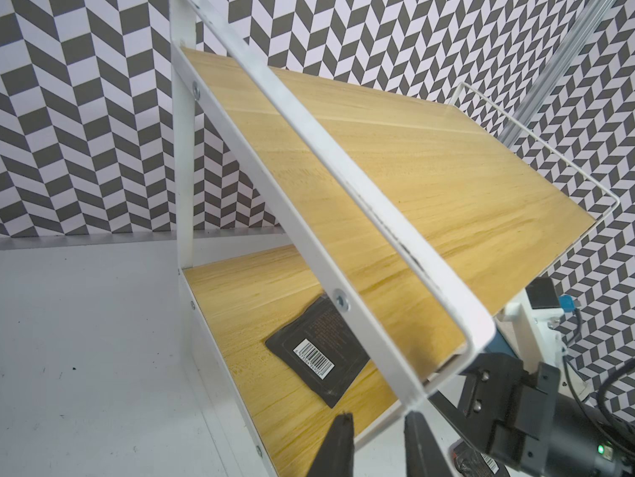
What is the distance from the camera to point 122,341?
38.8 cm

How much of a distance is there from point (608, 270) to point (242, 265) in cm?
75.7

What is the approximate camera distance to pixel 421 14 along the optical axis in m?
0.423

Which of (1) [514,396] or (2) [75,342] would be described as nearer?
(1) [514,396]

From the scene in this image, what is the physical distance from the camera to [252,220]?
578mm

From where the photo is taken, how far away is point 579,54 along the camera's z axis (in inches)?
22.08

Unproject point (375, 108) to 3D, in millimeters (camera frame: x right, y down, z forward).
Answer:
(46, -91, 213)

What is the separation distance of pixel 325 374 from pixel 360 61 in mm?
420

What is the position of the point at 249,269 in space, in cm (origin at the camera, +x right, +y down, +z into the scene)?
(-6.8, 3.1, 31.1)

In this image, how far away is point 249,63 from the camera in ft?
0.417

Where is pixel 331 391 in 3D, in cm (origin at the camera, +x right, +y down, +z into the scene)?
(1.4, 12.6, 24.4)

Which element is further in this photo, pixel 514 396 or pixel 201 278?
pixel 201 278

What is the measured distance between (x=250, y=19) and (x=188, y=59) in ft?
0.885

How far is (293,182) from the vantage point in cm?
11.7

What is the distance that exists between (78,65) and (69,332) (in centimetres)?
28.1

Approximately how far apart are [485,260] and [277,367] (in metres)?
0.189

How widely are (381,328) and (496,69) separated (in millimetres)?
673

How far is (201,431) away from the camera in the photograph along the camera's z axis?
0.343m

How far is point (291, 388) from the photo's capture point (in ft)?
0.787

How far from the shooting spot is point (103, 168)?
42.4 centimetres

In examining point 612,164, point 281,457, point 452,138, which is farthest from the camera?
point 612,164

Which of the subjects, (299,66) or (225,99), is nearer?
(225,99)

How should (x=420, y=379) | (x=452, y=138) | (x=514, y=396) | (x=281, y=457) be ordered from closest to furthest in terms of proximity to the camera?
1. (x=420, y=379)
2. (x=514, y=396)
3. (x=281, y=457)
4. (x=452, y=138)
